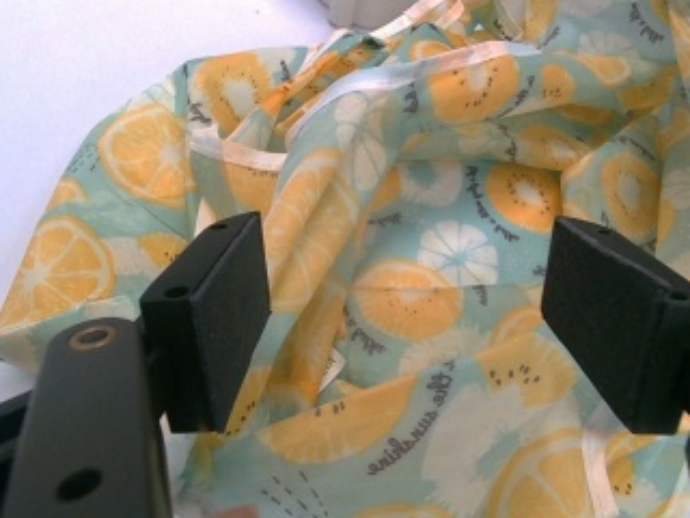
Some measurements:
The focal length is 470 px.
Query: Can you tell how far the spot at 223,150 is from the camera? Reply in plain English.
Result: The depth is 19.1 cm.
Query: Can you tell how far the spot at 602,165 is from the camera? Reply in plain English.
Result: The depth is 23.5 cm.
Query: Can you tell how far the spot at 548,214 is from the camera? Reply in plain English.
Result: The depth is 24.2 cm.
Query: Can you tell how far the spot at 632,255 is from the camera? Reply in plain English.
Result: The depth is 8.2 cm.
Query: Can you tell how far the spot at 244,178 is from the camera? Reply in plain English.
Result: The depth is 19.1 cm.
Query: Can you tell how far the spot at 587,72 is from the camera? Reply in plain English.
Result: The depth is 21.1 cm.
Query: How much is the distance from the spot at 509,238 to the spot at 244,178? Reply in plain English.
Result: approx 13.2 cm
